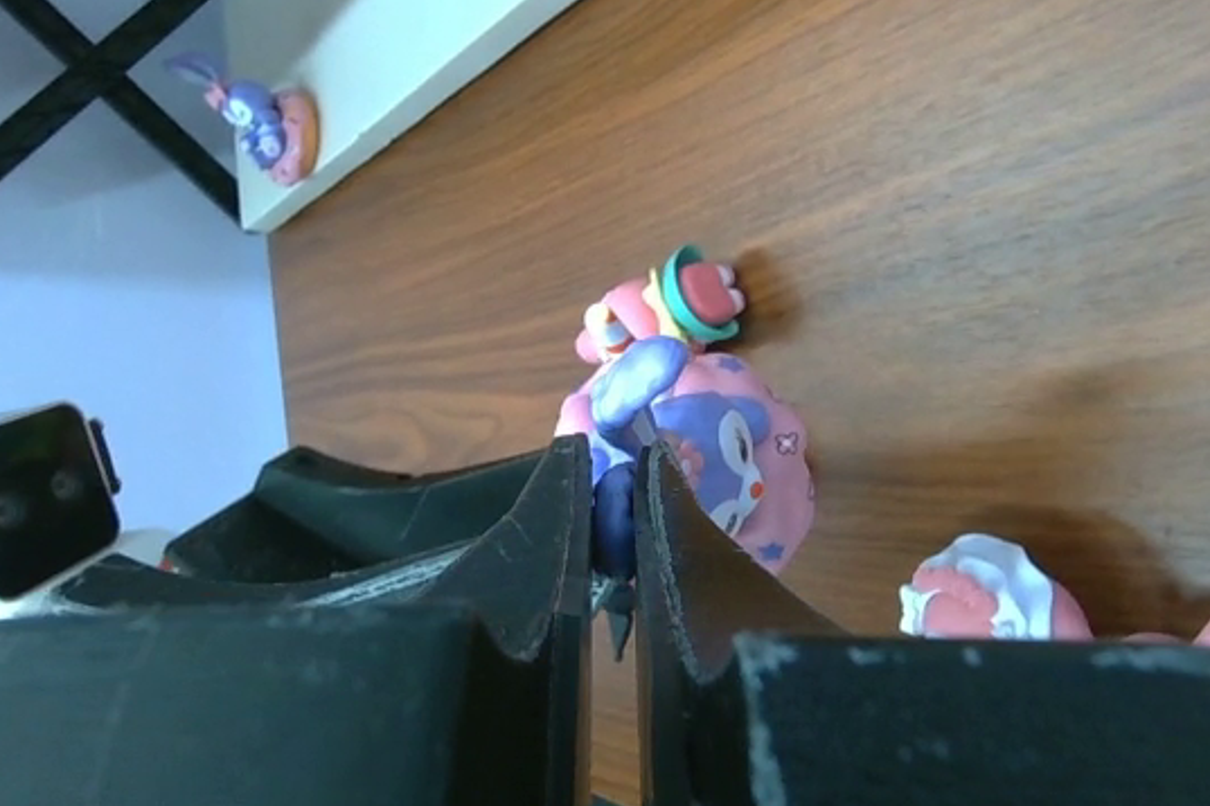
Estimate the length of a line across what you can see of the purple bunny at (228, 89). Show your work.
Real size ~ 8.1 cm
Endpoints: (197, 54), (285, 153)
Apparent size = sqrt((285 - 197)**2 + (153 - 54)**2) = 132 px
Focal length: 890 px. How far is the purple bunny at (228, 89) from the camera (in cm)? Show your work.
Depth = focal length * real size / apparent size = 890 * 8.1 / 132 = 54.6 cm
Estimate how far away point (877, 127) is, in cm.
27.8
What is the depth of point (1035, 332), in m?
0.24
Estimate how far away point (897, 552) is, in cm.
28.4
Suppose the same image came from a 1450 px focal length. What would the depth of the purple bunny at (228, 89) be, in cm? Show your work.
Depth = focal length * real size / apparent size = 1450 * 8.1 / 132 = 89.0 cm
